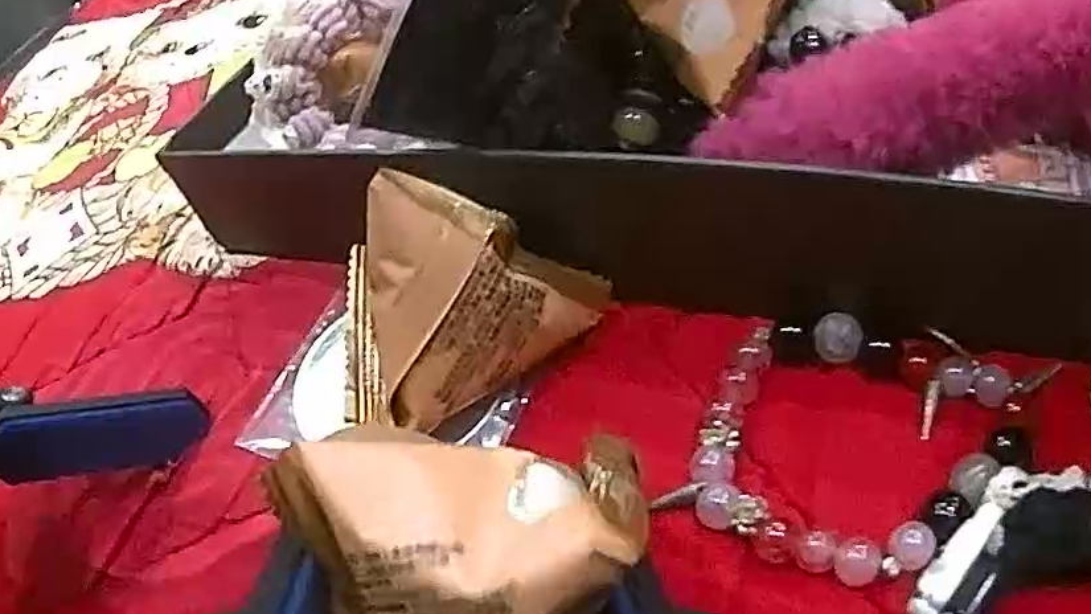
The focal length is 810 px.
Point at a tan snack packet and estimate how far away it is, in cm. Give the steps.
Location: (464, 310)
Edge pixels: (386, 403), (506, 217)
Size in the image = sqrt((506 - 386)**2 + (403 - 217)**2) = 221 px
Actual size ~ 4.4 cm
Distance = focal length * actual size / size in the image = 810 * 4.4 / 221 = 16.1 cm
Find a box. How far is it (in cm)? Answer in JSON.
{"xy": [1000, 267], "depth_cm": 12.2}
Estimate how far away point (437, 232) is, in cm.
15.8
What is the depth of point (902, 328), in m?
0.145
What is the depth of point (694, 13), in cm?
15.0
